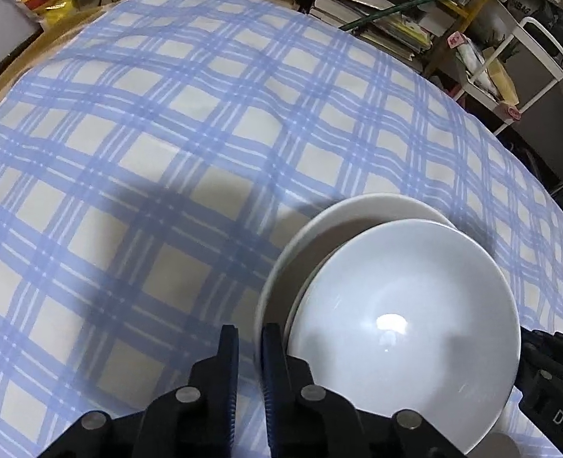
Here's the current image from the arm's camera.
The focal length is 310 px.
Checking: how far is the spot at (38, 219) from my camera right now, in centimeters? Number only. 14.2
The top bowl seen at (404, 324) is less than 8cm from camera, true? No
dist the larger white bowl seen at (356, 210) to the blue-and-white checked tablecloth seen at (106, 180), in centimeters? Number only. 14.2
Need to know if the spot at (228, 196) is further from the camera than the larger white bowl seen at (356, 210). Yes
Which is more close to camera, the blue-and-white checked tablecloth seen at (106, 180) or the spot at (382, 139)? blue-and-white checked tablecloth seen at (106, 180)
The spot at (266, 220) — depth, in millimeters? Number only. 177
